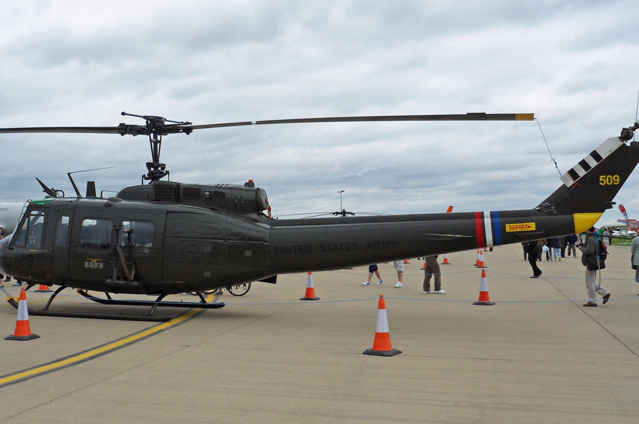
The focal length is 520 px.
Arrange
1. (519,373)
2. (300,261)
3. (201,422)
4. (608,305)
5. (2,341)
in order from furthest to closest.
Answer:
(608,305) > (300,261) > (2,341) > (519,373) > (201,422)

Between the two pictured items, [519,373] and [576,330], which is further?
[576,330]

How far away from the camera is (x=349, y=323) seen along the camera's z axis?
9.95 meters

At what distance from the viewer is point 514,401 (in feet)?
17.2

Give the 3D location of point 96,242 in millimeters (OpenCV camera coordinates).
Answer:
(-4454, 604, 10558)

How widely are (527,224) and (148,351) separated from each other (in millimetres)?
6690

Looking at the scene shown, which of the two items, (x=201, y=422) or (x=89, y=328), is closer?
(x=201, y=422)

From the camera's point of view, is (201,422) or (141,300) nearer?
(201,422)

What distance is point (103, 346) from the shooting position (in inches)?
313

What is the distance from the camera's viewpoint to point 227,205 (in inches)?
424

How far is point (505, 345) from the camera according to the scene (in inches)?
311

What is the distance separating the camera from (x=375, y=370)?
649cm

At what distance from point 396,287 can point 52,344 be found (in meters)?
10.5

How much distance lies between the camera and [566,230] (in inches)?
364

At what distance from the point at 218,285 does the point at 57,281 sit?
3.36m

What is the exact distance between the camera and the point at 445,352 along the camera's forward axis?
750 centimetres

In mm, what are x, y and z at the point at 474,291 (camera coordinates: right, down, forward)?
(4460, 2289, 14975)

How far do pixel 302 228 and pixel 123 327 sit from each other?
374cm

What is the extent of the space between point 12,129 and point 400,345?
8.44 metres

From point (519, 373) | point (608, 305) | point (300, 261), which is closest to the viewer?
point (519, 373)

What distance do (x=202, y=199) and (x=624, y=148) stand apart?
8050 mm

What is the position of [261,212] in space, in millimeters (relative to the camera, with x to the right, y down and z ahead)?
(-1200, 1, 10863)

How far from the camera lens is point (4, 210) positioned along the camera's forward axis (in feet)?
118
